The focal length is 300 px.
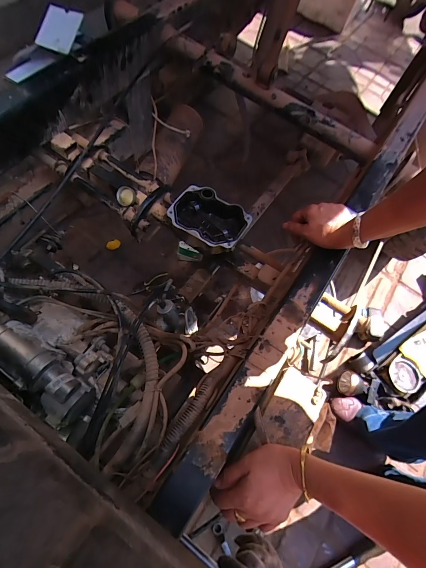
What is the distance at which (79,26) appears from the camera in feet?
3.79

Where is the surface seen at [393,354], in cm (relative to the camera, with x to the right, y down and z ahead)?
(61.2, 24.1, 100.9)

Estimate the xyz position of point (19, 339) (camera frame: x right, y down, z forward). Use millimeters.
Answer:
(-293, 85, 447)

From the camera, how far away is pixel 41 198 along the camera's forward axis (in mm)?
728

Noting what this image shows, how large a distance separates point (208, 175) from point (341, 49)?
1.55 metres

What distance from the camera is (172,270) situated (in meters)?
1.08

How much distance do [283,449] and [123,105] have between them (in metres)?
0.84

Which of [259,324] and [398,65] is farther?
[398,65]

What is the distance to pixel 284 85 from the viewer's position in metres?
1.71

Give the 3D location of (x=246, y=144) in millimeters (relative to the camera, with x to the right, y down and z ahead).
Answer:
(158, -646, 1402)

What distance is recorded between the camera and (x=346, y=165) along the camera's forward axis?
135.0 cm

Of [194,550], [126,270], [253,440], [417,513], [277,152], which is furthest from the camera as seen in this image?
[277,152]

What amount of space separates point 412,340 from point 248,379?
90.8 centimetres

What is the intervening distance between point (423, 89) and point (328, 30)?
1.81m

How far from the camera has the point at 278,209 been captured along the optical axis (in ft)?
3.95

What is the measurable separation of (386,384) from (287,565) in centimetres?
59.6

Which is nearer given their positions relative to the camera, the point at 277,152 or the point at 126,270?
the point at 126,270

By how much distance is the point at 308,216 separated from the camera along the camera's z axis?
50.7cm

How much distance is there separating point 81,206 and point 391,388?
3.634 ft

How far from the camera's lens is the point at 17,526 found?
94 millimetres

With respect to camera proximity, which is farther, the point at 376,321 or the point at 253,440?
the point at 376,321

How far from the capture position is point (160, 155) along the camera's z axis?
1.01 meters

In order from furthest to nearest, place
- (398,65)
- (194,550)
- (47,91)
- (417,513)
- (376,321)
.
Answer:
(398,65) → (376,321) → (47,91) → (194,550) → (417,513)
